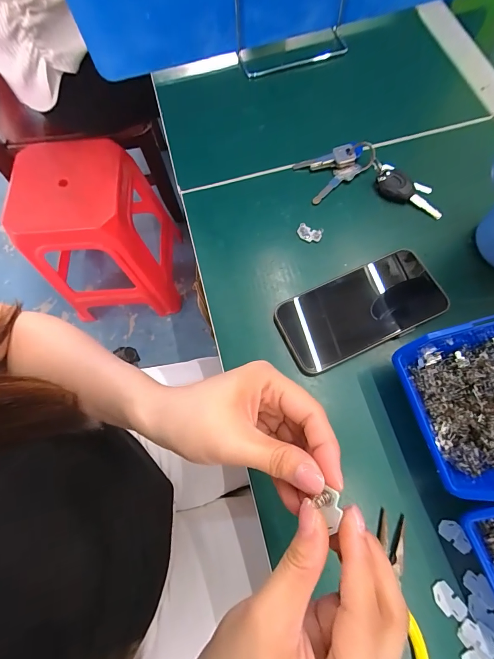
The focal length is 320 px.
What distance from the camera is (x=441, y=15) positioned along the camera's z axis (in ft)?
1.569

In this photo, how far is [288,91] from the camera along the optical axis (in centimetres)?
46.0

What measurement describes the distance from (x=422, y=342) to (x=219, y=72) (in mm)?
456

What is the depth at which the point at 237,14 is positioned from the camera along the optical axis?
405mm

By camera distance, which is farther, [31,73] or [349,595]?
[31,73]

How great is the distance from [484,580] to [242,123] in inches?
23.14

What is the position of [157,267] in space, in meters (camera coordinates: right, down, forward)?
(-0.262, -0.182, 0.936)

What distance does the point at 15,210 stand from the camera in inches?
29.70

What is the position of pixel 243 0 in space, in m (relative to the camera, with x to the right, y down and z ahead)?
(-0.005, -0.404, 0.393)

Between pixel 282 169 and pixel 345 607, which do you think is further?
pixel 282 169

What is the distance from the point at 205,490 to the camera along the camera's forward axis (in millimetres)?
477

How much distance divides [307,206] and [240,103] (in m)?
0.220

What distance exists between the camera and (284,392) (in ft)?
0.630

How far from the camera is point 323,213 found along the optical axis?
1.209 ft

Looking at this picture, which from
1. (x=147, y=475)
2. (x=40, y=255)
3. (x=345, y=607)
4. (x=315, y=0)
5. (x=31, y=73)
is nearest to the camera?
(x=345, y=607)

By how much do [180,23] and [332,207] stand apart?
1.010 feet

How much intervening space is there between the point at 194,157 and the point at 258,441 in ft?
1.603

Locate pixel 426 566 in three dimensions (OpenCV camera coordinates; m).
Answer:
(0.142, 0.188, 0.255)

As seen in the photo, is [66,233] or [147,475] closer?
[147,475]

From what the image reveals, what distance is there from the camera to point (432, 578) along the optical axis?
0.252 metres

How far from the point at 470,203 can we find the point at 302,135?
287 mm

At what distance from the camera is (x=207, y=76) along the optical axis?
45.3cm

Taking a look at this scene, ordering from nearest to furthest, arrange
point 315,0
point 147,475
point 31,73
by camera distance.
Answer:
point 147,475
point 315,0
point 31,73
